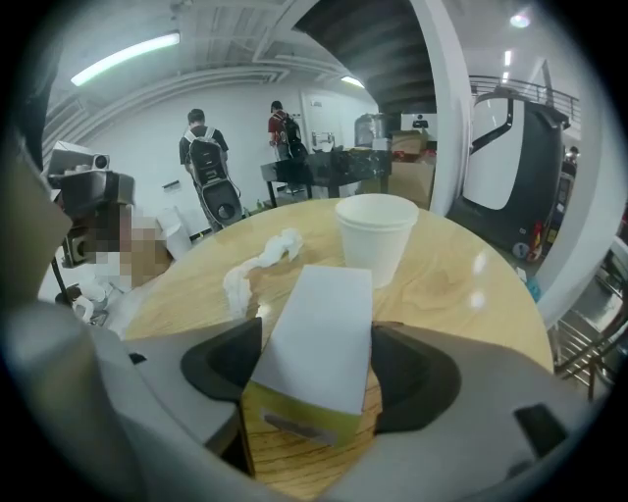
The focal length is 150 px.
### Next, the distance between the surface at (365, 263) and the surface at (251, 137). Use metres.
3.11

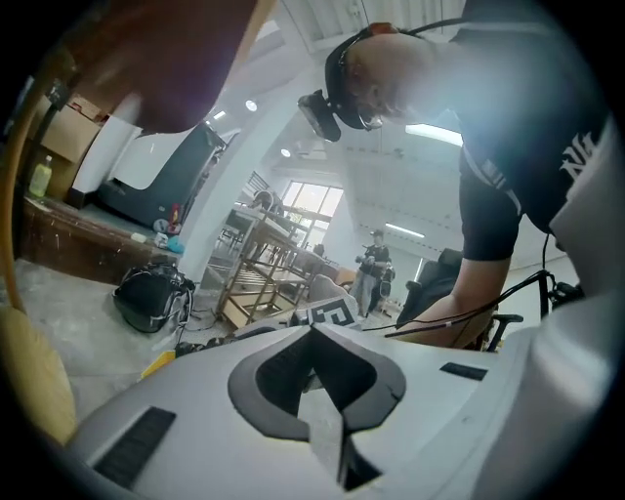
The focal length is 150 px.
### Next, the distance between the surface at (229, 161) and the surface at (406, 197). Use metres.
3.57

